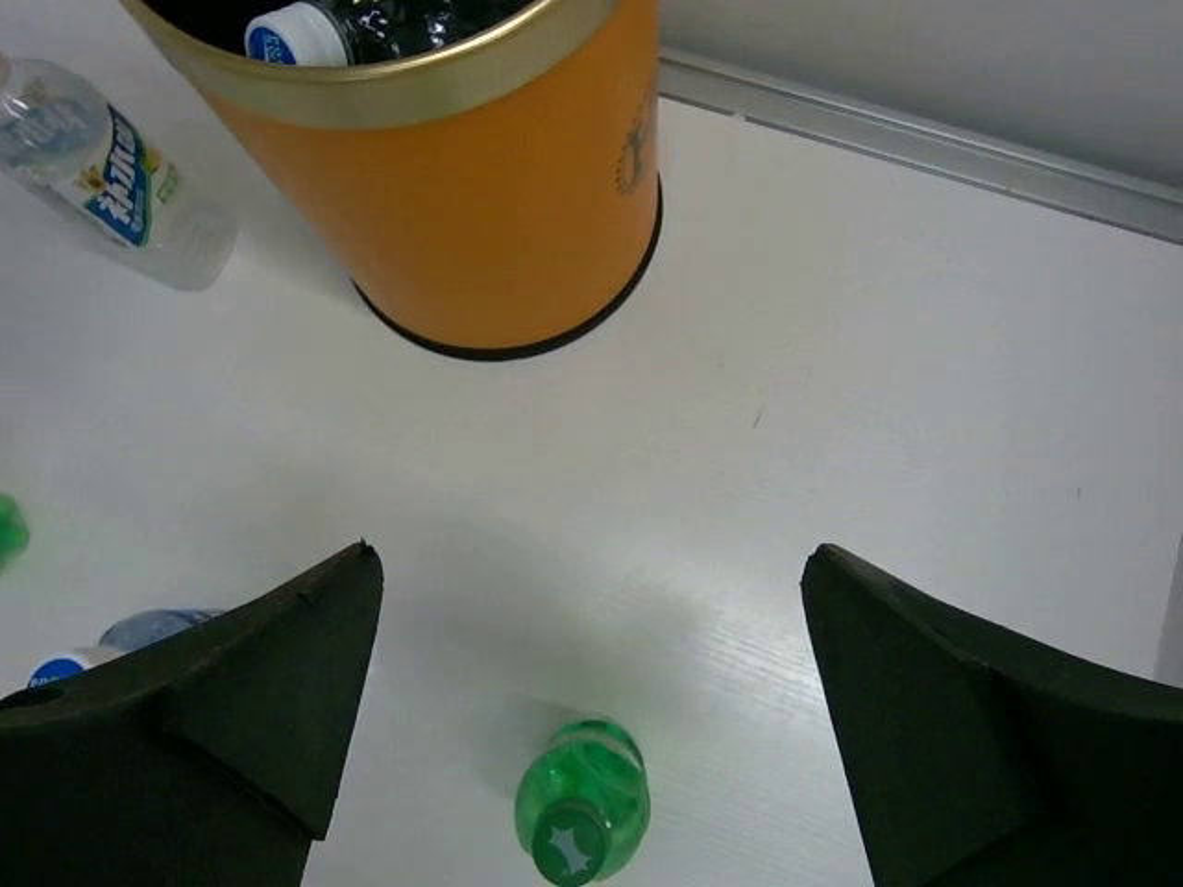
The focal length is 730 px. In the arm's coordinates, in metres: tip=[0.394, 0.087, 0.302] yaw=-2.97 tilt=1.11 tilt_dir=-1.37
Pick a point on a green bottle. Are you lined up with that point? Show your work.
Green bottle: pixel (583, 793)
Spot straight below the gripper: (632, 614)
Error right in the picture ≈ -0.019 m
Error up in the picture ≈ -0.079 m
Picture right, in the arm's axes = (cos(yaw), sin(yaw)) = (cos(-2.97), sin(-2.97)) = (-0.985, -0.171)
Picture up, in the arm's axes = (-sin(yaw), cos(yaw)) = (0.171, -0.985)
Move = error right × picture right + error up × picture up = -0.019 × (-0.985, -0.171) + (-0.079) × (0.171, -0.985) = (0.005, 0.081) m
Target = tip + move = (0.394, 0.087) + (0.005, 0.081) = (0.399, 0.168) m
Length of the move = √(0.005² + 0.081²) = 0.081 m
Lined up (within 0.02 m)? 0.081 ≥ 0.02, so no
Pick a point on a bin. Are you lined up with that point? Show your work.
Bin: pixel (500, 204)
Spot straight below the gripper: (632, 614)
Error right in the picture ≈ -0.051 m
Error up in the picture ≈ 0.175 m
Picture right, in the arm's axes = (cos(yaw), sin(yaw)) = (cos(-2.97), sin(-2.97)) = (-0.985, -0.171)
Picture up, in the arm's axes = (-sin(yaw), cos(yaw)) = (0.171, -0.985)
Move = error right × picture right + error up × picture up = -0.051 × (-0.985, -0.171) + 0.175 × (0.171, -0.985) = (0.080, -0.164) m
Target = tip + move = (0.394, 0.087) + (0.080, -0.164) = (0.474, -0.077) m
Length of the move = √(0.080² + (-0.164)²) = 0.182 m
Lined up (within 0.02 m)? 0.182 ≥ 0.02, so no
